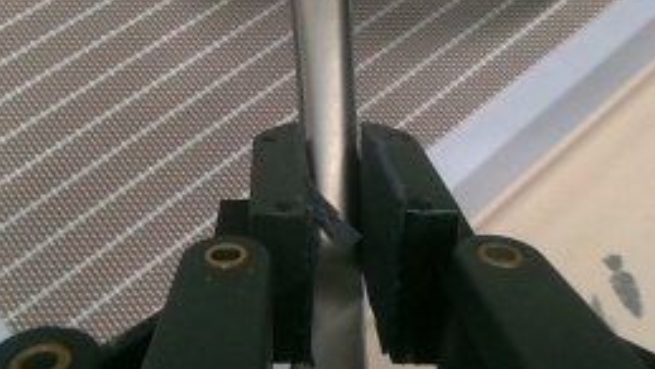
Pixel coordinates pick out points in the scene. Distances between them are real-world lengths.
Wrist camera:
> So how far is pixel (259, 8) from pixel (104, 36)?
around 0.057m
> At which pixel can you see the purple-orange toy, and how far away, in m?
I don't see any purple-orange toy in this image.
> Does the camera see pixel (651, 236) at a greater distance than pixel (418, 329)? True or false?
true
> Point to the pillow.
I don't see any pillow in this image.
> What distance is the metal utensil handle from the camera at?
around 0.096m
